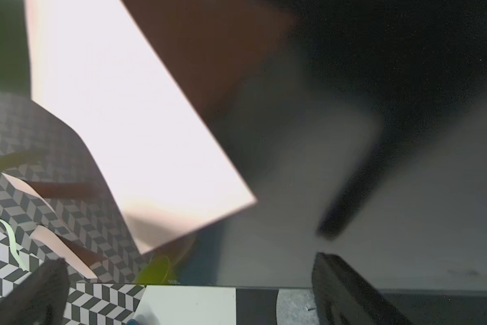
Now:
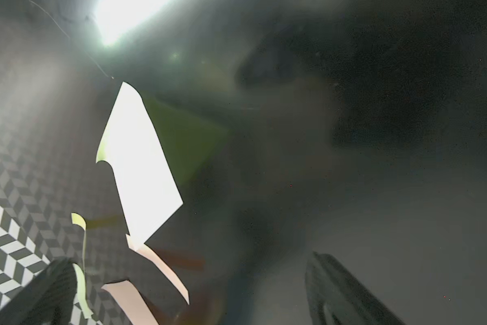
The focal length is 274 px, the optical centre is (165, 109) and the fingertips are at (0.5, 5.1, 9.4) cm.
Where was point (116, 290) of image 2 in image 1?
[43, 237]
